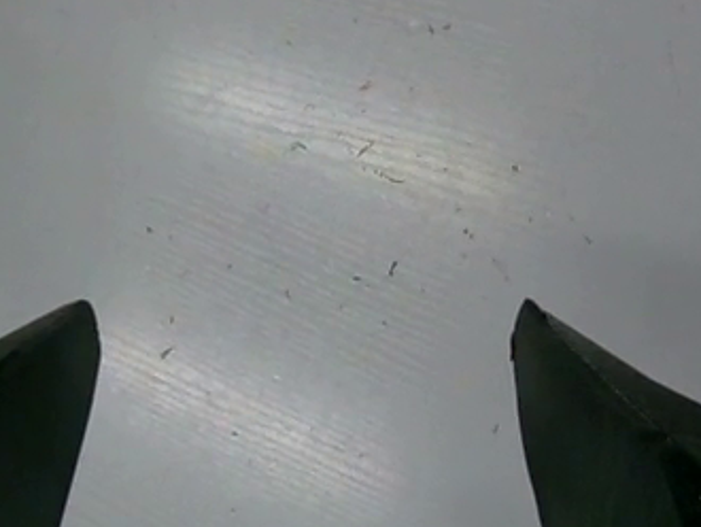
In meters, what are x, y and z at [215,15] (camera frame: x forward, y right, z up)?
(0.379, -0.062, 0.114)

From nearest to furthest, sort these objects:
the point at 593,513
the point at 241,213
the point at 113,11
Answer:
the point at 593,513 → the point at 241,213 → the point at 113,11

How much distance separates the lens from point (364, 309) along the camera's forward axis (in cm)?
34.5

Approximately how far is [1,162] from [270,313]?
16.4cm

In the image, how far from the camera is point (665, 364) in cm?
30.8

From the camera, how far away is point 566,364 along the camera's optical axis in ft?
0.38

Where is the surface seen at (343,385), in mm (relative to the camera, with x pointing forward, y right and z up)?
(344, -3, -49)

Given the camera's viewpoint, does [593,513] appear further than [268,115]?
No

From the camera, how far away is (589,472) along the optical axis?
106 mm

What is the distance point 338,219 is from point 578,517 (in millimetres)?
249

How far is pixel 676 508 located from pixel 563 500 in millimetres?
40

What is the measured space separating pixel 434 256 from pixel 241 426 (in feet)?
0.36

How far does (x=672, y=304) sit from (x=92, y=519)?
0.26 m

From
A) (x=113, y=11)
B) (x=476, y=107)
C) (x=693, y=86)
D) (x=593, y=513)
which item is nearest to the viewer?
(x=593, y=513)

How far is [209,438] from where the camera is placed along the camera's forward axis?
35.9 centimetres

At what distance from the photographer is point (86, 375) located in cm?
14.4

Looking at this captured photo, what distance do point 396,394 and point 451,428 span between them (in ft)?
0.08

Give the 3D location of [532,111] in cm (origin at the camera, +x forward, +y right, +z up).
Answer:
(33.1, 7.2, 6.1)

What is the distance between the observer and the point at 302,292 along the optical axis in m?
0.35

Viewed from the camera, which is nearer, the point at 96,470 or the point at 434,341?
the point at 434,341

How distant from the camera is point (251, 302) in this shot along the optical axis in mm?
360

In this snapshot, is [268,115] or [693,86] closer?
[693,86]

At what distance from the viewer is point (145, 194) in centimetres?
38.1
